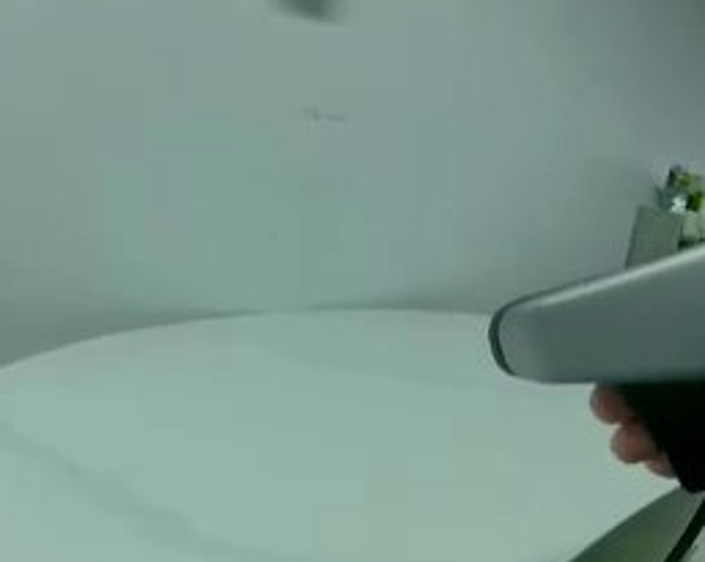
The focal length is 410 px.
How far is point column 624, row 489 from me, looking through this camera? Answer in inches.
Roughly 11.9 in
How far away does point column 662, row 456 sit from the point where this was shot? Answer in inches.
Roughly 5.0 in
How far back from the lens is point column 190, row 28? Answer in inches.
Roughly 20.6 in
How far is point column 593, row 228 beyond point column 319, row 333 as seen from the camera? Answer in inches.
Roughly 16.6 in
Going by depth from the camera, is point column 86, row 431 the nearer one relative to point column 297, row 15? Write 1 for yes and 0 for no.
1
